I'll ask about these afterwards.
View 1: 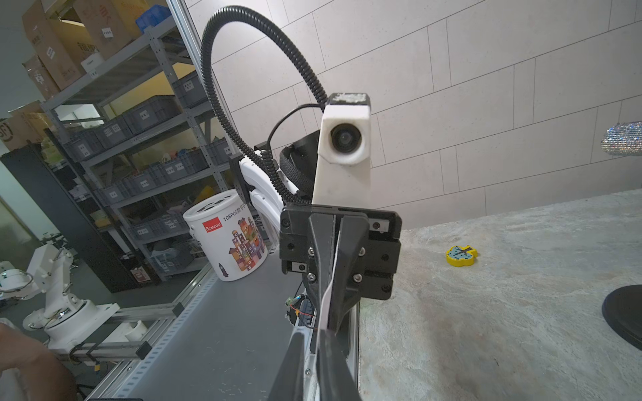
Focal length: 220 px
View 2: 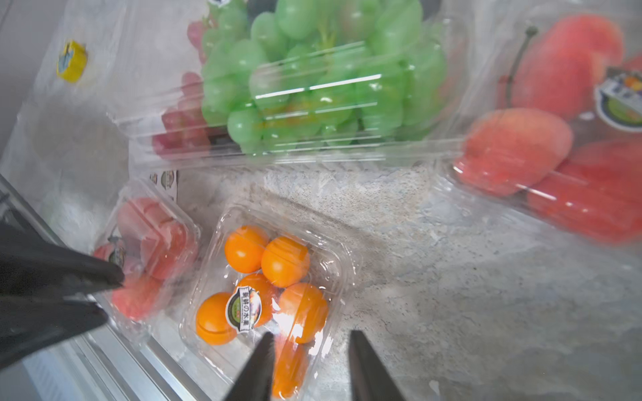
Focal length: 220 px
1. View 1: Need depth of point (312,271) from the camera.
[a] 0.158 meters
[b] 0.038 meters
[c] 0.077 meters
[a] 0.158 meters
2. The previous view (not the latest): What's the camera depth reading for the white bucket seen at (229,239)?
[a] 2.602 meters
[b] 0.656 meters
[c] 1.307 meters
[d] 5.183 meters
[b] 0.656 meters
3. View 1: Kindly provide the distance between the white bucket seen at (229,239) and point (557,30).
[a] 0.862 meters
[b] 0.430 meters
[a] 0.862 meters
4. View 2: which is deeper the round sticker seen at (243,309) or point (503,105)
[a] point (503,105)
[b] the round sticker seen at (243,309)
[b] the round sticker seen at (243,309)
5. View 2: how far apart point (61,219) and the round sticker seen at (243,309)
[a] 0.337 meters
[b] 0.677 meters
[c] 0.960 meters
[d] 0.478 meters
[a] 0.337 meters
